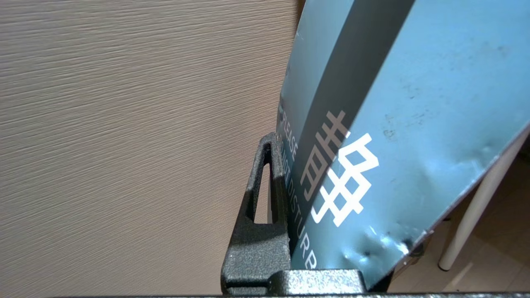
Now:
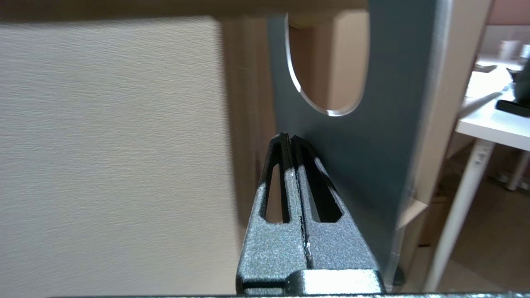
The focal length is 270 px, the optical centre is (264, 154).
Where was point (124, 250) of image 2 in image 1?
[188, 206]
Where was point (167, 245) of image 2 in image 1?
[226, 204]
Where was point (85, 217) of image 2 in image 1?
[155, 171]
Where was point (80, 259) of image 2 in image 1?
[149, 213]
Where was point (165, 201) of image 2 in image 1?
[227, 159]
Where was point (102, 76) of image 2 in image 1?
[179, 18]
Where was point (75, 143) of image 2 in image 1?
[150, 93]
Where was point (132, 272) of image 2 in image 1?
[193, 229]
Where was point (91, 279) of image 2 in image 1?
[158, 233]
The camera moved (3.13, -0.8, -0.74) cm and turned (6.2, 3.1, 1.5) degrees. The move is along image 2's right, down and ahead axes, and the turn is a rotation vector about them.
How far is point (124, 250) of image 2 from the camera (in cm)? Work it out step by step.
Same point in image 1: (188, 206)
Lens distortion: small
With the camera's turn undone = (188, 206) rotated by (-6.2, -3.1, -1.5) degrees = (171, 241)
Shift in x = 171 - 124 = 47 px
Pixels from centre = 171 - 264 = -93 px
Depth = (focal length * move right - pixels from centre * move ahead) / shift = (270 * 3.13 - (-93) * (-0.74)) / 47 = (845.1 - 68.82) / 47 = 776.28 / 47 = 16.5 cm
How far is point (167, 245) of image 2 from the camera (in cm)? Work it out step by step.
Same point in image 1: (226, 204)
Lens distortion: small
With the camera's turn undone = (226, 204) rotated by (-6.2, -3.1, -1.5) degrees = (211, 237)
Shift in x = 211 - 167 = 44 px
Pixels from centre = 211 - 264 = -53 px
Depth = (focal length * move right - pixels from centre * move ahead) / shift = (270 * 3.13 - (-53) * (-0.74)) / 44 = (845.1 - 39.22) / 44 = 805.88 / 44 = 18.3 cm
